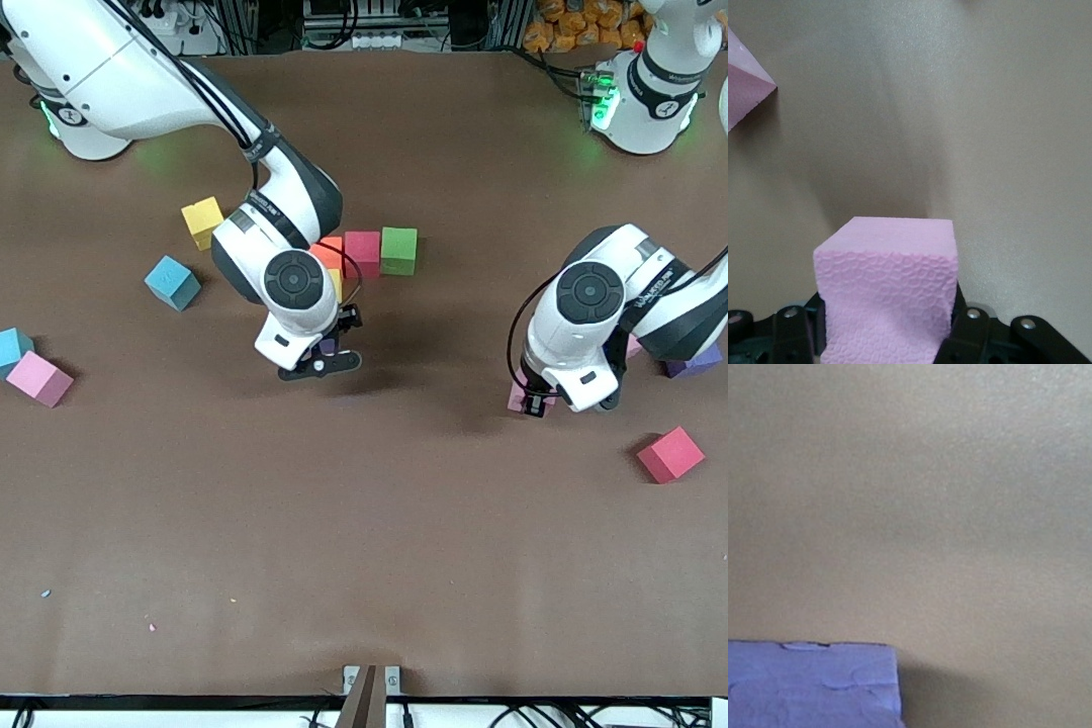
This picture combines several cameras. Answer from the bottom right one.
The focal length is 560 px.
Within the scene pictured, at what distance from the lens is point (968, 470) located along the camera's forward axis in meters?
0.15

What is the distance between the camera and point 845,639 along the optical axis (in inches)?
6.30

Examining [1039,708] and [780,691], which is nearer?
[780,691]

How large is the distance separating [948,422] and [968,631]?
0.195ft

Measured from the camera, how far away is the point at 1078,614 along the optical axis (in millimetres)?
165

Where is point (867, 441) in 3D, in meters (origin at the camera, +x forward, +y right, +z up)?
(0.143, -0.011, 0.027)

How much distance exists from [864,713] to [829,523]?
0.05m

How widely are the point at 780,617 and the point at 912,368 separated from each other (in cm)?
7.6

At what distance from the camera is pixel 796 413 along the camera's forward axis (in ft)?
0.46

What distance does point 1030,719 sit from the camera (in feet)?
0.57

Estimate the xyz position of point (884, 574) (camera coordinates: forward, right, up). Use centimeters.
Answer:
(15.5, -0.7, -0.8)

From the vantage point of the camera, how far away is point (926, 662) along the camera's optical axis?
0.17 metres

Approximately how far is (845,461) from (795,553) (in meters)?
0.03

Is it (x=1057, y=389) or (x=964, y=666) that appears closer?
(x=1057, y=389)

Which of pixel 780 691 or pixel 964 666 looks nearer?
pixel 780 691

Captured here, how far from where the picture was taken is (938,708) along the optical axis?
0.17 metres

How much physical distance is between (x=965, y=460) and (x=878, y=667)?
0.06 m

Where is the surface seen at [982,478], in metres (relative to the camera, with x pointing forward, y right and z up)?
(0.150, 0.018, 0.017)

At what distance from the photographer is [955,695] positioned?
0.17 m

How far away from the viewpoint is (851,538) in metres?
0.15

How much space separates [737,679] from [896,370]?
8.8 centimetres
